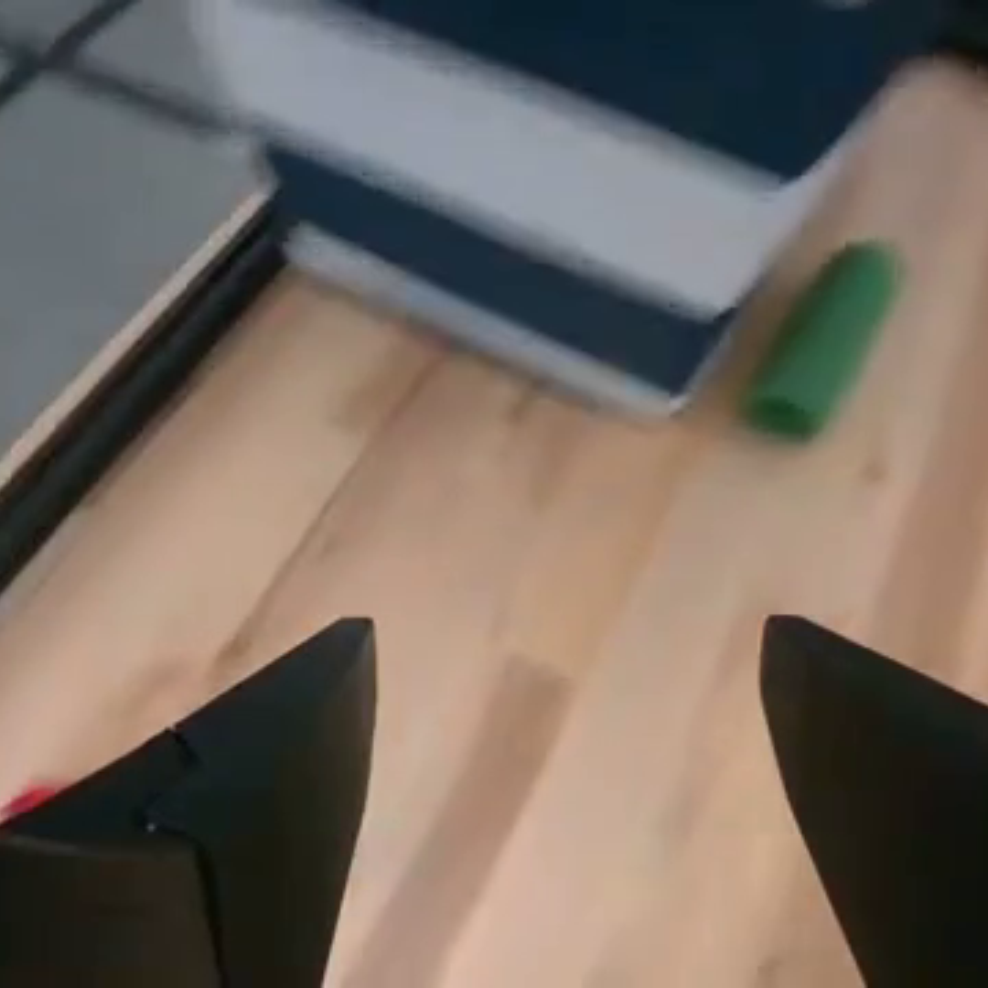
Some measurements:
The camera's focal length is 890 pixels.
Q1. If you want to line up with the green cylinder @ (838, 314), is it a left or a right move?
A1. right

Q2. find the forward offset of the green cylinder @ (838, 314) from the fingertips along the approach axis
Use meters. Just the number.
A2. 0.322

